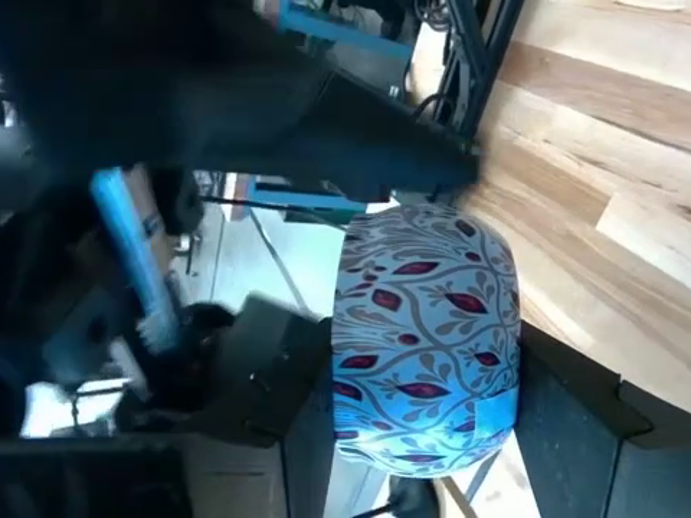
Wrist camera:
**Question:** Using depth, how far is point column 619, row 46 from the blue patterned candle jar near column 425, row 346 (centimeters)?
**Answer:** Roughly 44.3 cm in a straight line.

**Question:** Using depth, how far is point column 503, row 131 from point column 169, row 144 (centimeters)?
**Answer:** Roughly 50.5 cm in a straight line.

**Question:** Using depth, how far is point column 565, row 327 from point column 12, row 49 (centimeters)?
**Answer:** Roughly 47.1 cm in a straight line.

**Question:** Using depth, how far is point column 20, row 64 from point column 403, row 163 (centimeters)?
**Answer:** Roughly 6.9 cm in a straight line.

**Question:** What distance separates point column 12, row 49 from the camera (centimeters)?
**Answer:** It's about 8.1 cm away.

